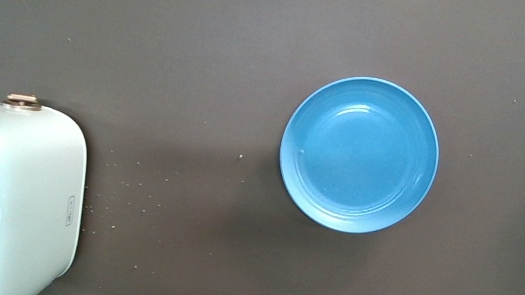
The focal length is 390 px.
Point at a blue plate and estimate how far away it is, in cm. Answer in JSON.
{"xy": [360, 151], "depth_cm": 49.7}
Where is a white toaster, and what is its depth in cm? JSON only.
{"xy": [23, 149], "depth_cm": 36.6}
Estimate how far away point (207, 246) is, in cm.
52.4
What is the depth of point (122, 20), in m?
0.47
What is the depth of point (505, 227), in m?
0.53
